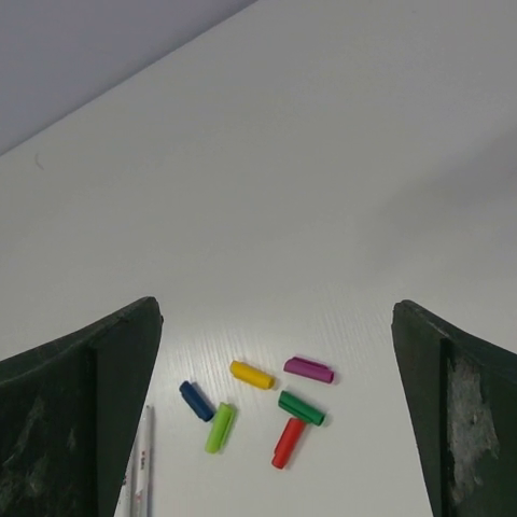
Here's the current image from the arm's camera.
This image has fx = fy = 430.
**Question:** Which way should the gripper drift, right or left, to steer clear of the thin white pen at (141, 469)?
**Answer:** right

**Question:** Should I advise someone starting from the red-ended pen at (295, 428) to search to the right in the image for the thin white pen at (141, 469)?
**Answer:** no

**Question:** Would the red-ended pen at (295, 428) need a longer hook than the thin white pen at (141, 469) to pull it in to the camera?
**Answer:** yes

